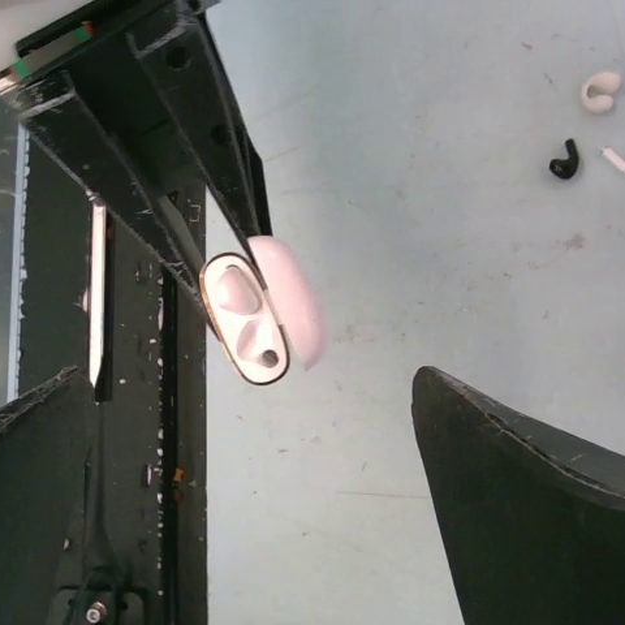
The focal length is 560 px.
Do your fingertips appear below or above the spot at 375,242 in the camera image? The fingertips appear below the spot at 375,242 in the camera image.
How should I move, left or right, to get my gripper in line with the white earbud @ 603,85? To reach the white earbud @ 603,85, the hand has to go right.
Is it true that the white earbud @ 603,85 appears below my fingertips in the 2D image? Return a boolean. False.
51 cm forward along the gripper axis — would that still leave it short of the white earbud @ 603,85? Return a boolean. false
